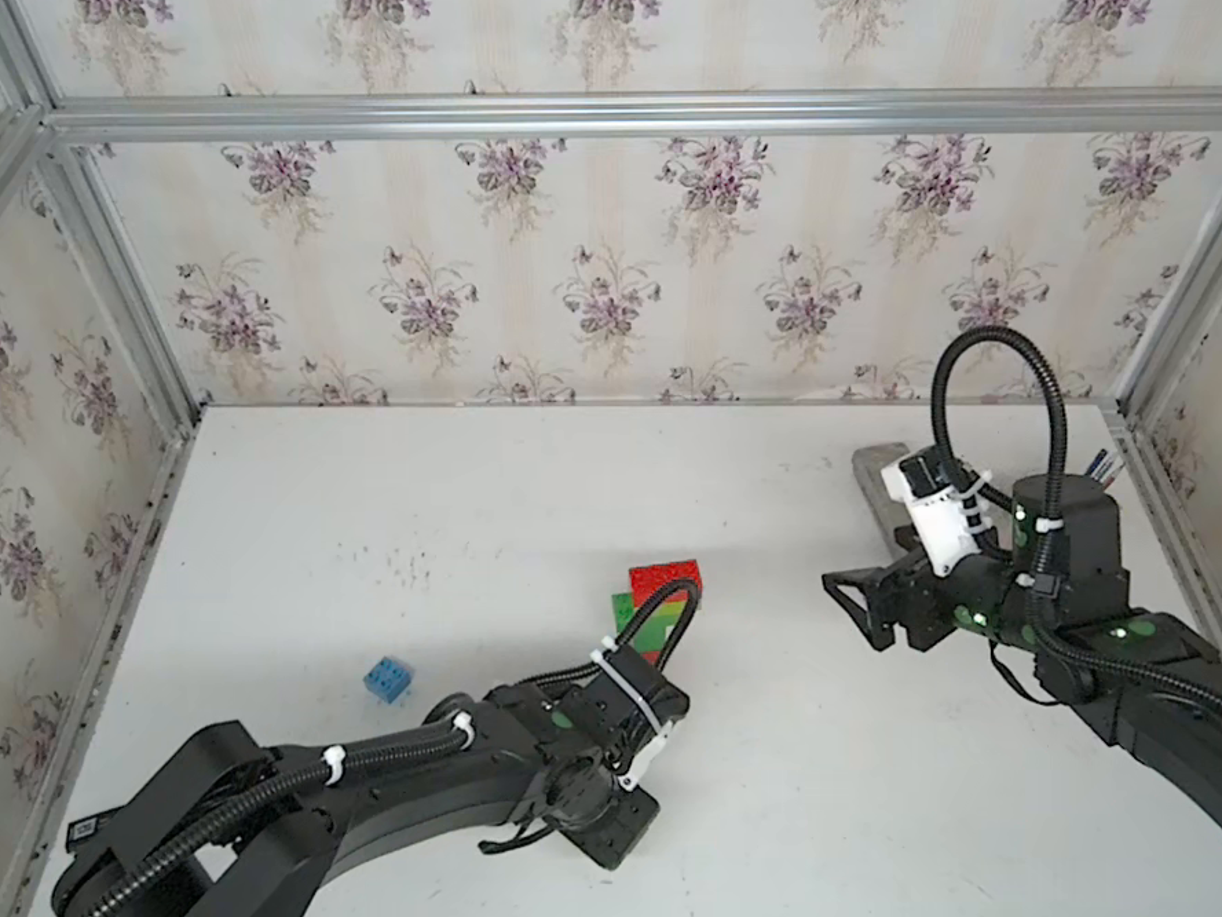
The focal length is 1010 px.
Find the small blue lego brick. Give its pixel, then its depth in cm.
(388, 676), 97.0 cm
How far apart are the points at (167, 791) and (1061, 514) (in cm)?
53.2
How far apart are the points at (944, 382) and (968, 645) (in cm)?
21.3
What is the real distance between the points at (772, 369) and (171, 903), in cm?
93.2
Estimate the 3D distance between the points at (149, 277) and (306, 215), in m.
0.200
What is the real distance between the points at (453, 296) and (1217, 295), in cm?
85.3
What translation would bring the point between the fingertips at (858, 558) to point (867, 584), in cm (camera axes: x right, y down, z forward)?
-1.5, 1.4, -10.1
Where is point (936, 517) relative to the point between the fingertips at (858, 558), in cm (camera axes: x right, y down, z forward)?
3.5, -3.6, -10.1
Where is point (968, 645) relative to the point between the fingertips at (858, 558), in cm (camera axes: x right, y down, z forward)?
6.3, 6.0, -8.7
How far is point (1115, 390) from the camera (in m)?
1.272
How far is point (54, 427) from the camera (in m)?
1.022
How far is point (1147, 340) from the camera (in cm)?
120.7
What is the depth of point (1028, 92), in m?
0.973
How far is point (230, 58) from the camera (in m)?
0.941
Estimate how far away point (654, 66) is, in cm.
96.1
